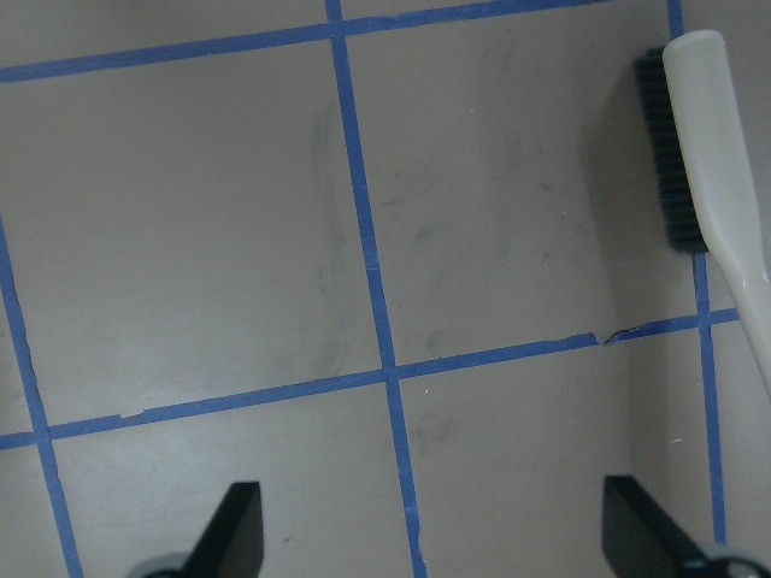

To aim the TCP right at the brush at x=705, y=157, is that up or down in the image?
Up.
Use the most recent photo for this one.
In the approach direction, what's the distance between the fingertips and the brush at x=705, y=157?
20.2 cm.
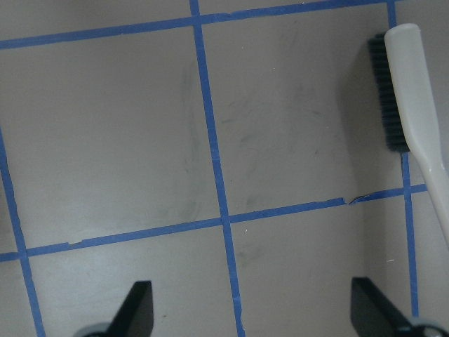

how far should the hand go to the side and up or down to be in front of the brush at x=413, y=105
Right 19.0 cm and up 10.7 cm.
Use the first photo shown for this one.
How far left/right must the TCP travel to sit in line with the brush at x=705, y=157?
Right 18.4 cm.
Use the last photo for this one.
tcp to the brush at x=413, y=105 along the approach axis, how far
20.6 cm.
